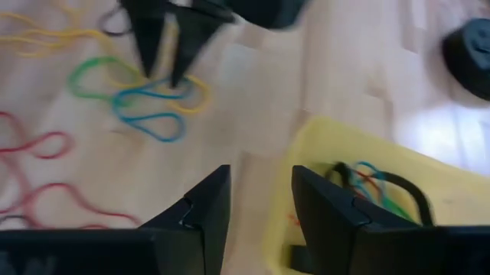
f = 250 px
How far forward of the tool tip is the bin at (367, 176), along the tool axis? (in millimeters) roughly 116 millimeters
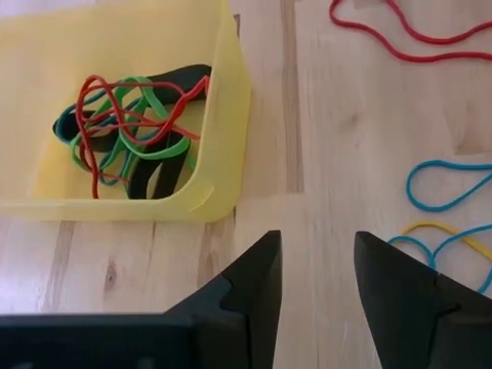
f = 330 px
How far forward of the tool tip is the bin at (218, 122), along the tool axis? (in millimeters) roughly 71 millimeters
